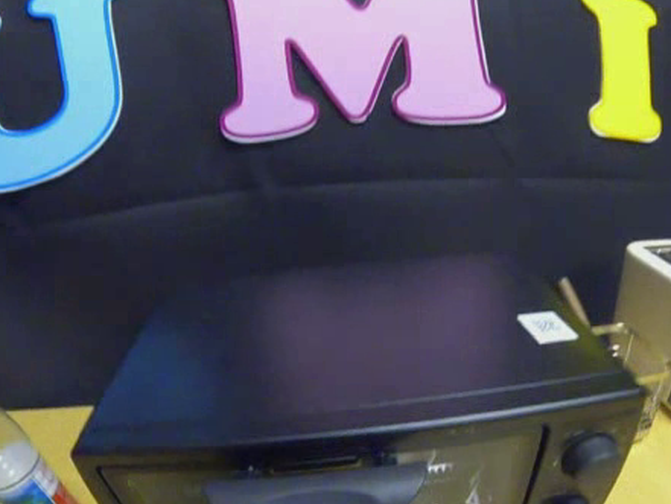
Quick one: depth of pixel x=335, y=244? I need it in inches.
approximately 20.5 inches
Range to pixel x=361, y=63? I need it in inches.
approximately 18.0 inches
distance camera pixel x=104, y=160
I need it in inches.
approximately 18.5 inches
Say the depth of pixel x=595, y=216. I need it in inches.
approximately 21.1 inches
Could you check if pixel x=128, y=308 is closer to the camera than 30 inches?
yes
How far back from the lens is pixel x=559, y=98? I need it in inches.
approximately 19.1 inches
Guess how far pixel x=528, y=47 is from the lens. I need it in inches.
approximately 18.2 inches
